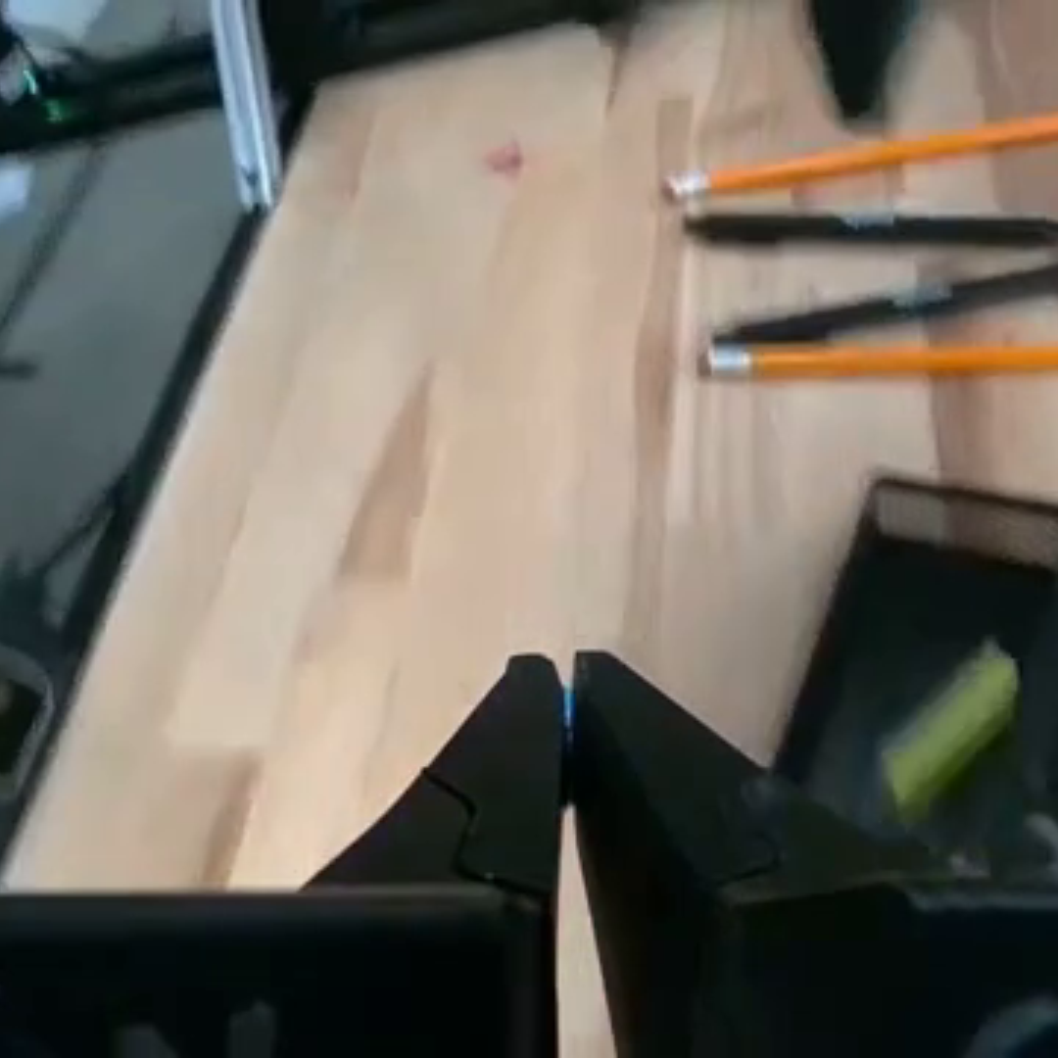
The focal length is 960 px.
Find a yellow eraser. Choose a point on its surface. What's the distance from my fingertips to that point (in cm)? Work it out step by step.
Where the fingertips would meet: pixel (570, 693), depth ≈ 10.9 cm
Yellow eraser: pixel (965, 718), depth ≈ 25.7 cm
Ahead = object depth - fingertip depth = 25.7 - 10.9 = 14.8 cm
Right of the fingertips ≈ 12.1 cm
Down from the fingertips ≈ 3.2 cm
Total distance = √(ahead² + right² + down²) = √(14.8² + 12.1² + 3.2²) = 19.4 cm
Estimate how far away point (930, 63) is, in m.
0.415
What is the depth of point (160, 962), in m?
0.034
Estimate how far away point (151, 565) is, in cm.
40.1
